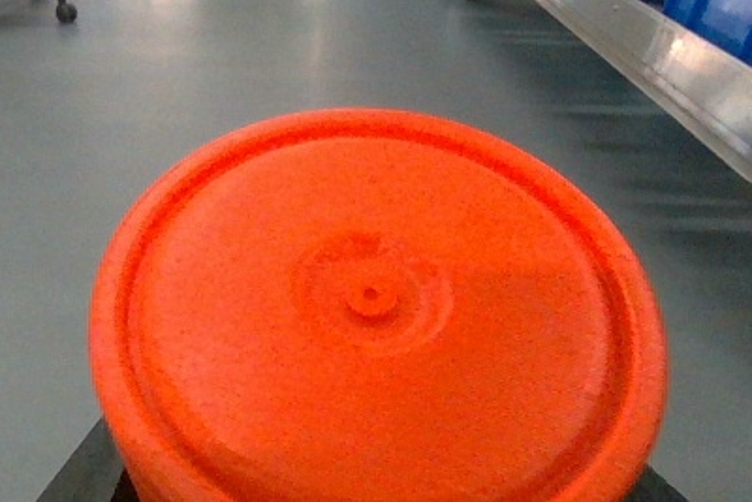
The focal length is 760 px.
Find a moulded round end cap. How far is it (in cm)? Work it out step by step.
Position in the image: (375, 369)
Opposite edges: (96, 389), (666, 389)
Span in the image = 666 - 96 = 570 px
Physical span: about 4.7 cm
Depth = focal length * physical span / span in the image = 760 * 4.7 / 570 = 6.3 cm
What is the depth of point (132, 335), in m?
0.063
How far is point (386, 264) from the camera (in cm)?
6.6
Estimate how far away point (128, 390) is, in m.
0.061
